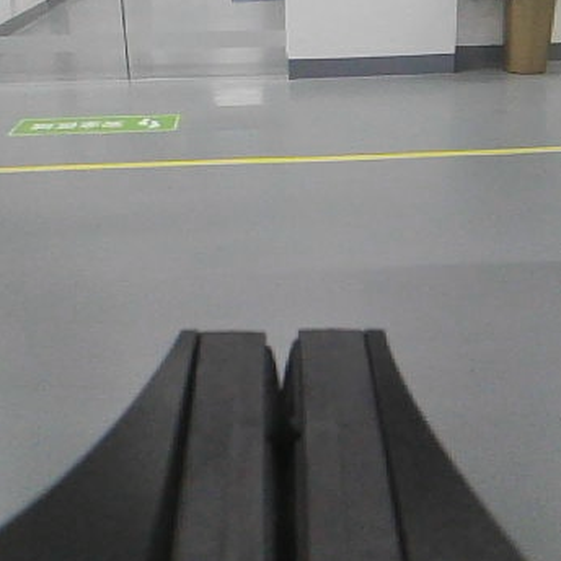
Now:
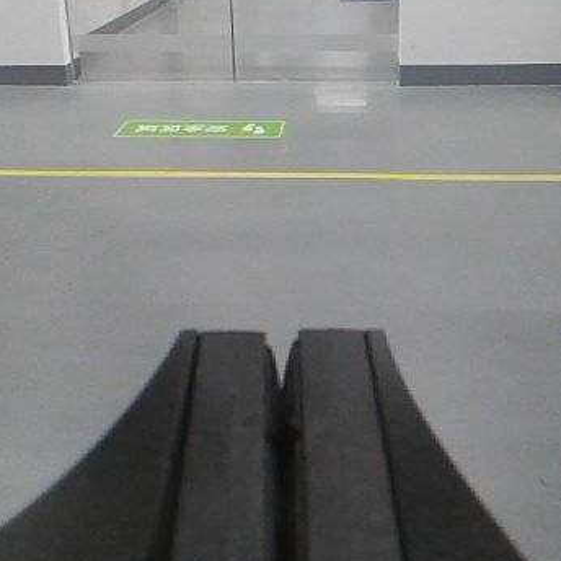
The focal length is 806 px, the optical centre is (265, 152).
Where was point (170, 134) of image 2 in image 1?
[66, 131]
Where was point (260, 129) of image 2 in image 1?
[155, 123]
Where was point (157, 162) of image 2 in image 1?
[55, 157]
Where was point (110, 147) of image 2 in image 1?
[7, 145]
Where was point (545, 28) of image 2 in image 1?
[419, 21]
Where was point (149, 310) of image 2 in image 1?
[54, 289]
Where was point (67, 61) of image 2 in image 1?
out of view
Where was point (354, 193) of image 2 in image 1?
[247, 176]
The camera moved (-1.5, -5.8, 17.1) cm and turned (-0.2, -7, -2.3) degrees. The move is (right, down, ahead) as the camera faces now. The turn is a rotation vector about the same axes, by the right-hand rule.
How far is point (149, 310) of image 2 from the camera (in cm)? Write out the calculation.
Match in image 1: (54, 289)
Lens distortion: small
Without the rotation = (54, 289) rotated by (0.2, 7, 2.3) degrees = (151, 276)
Shift in y = 276 - 310 = -34 px
Pixels from centre = 276 - 152 = 124 px
Depth = (focal length × move down - pixels from centre × move ahead) / shift = (806 × (-5.8) - 124 × 17.1) / (-34) = (-4674.8 - 2120.4) / (-34) = -6795.2 / (-34) = 199.9 cm
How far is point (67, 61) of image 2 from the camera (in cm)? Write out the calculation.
Match in image 1: out of view, so can't triangulate
Estimated depth ≈ 429.4 cm
